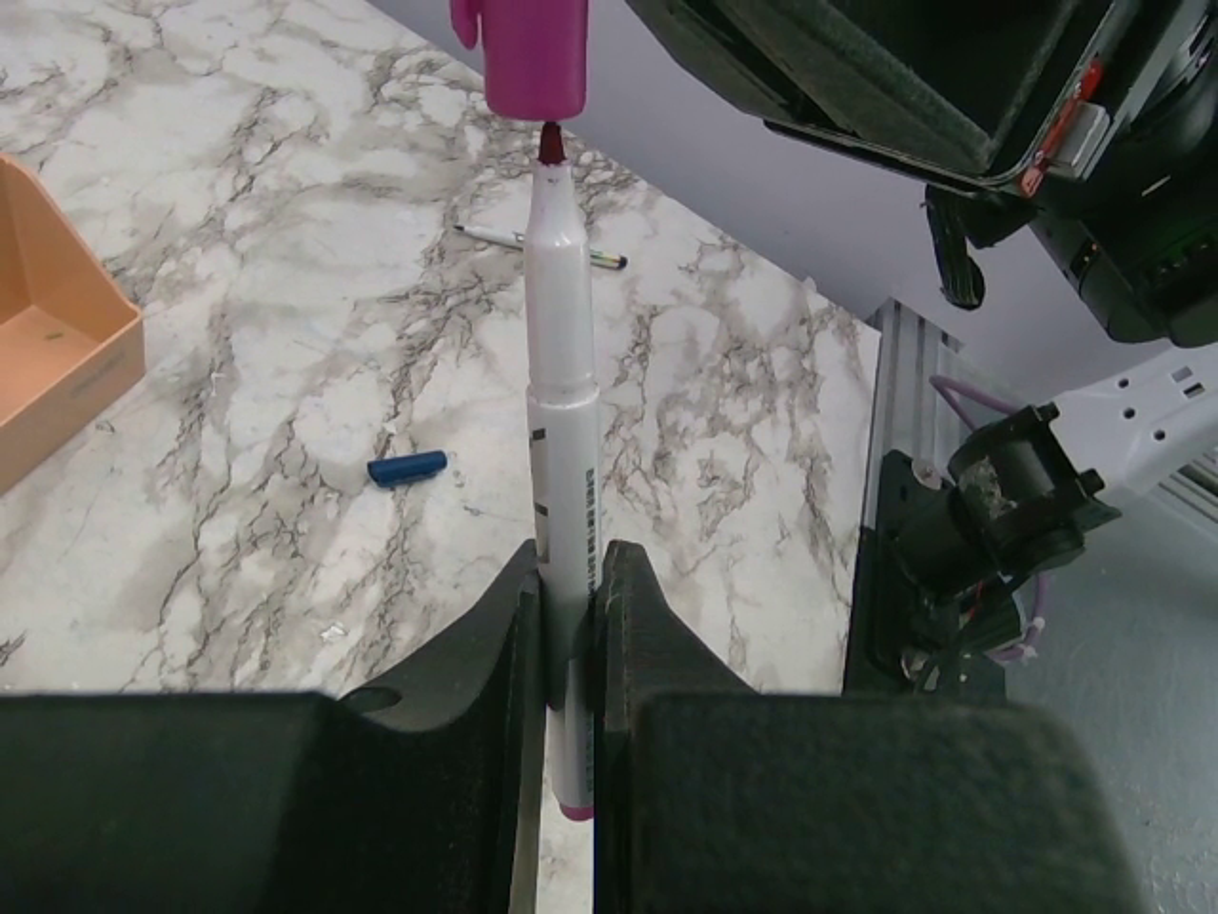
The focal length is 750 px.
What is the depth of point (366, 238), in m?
0.48
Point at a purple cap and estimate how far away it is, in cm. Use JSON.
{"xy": [535, 39], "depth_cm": 7.5}
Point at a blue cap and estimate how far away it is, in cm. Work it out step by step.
Pixel: (394, 471)
Edges: (370, 475), (446, 463)
Size in pixels = √((446 − 370)² + (475 − 463)²) = 77 px
Physical size ≈ 4.1 cm
Distance from the camera = focal length × physical size / size in pixels = 750 × 4.1 / 77 = 39.9 cm
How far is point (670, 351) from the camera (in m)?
0.56
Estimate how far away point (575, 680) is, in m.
0.08
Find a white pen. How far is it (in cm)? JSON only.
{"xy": [564, 398], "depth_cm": 9.6}
